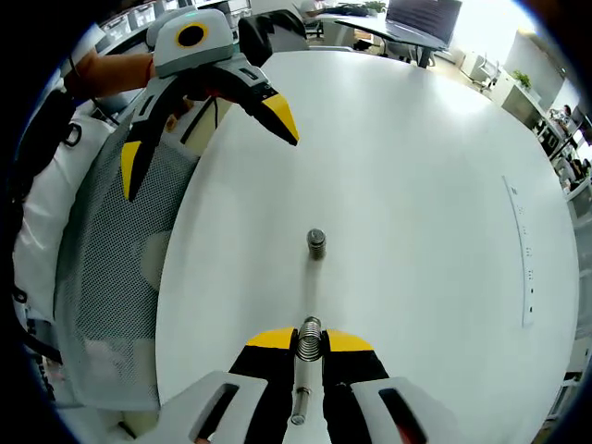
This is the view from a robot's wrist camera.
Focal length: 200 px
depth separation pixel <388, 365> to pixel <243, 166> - 9.1 cm
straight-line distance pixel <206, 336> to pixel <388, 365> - 20.9 cm
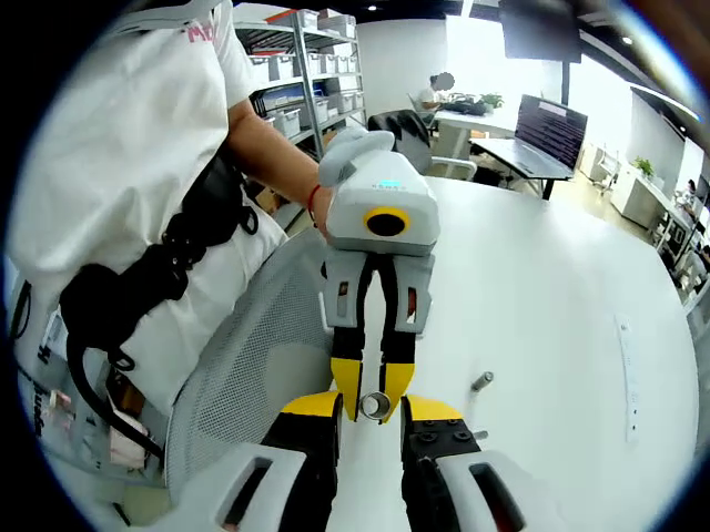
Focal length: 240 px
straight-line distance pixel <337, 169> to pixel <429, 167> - 129.4 cm
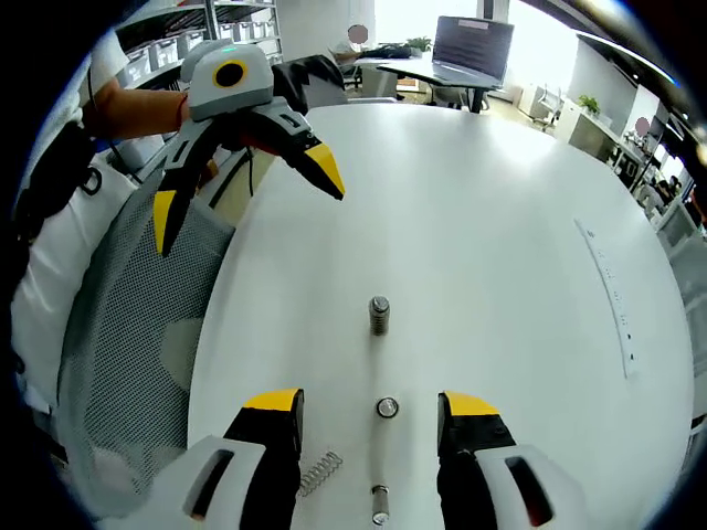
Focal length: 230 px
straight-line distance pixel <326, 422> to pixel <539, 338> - 23.7 cm
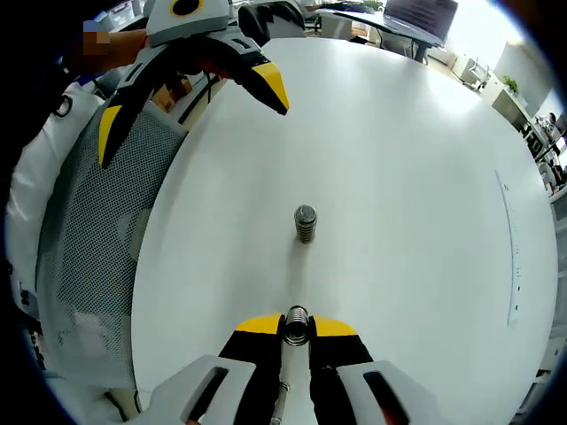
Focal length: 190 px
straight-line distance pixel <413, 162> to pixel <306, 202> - 15.6 cm
